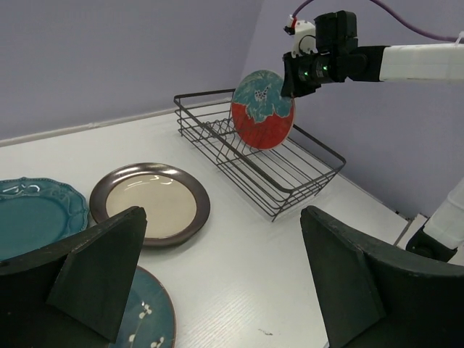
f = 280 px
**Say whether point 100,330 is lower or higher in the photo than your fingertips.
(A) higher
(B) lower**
(B)

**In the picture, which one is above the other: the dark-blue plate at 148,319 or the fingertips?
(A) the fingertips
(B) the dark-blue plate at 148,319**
(A)

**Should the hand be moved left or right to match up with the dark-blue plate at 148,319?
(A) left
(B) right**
(A)

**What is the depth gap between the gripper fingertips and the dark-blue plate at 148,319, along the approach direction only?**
1.3 cm

